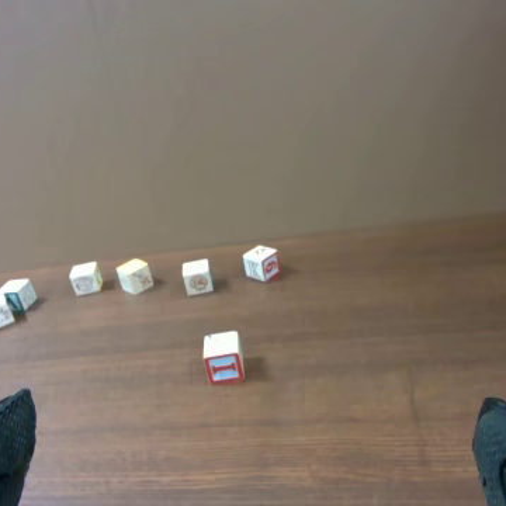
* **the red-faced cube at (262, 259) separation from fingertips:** 424 mm.
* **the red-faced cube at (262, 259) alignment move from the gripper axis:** 5 mm right, 151 mm down.
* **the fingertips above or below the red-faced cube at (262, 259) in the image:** Below.
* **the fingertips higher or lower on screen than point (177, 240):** Lower.
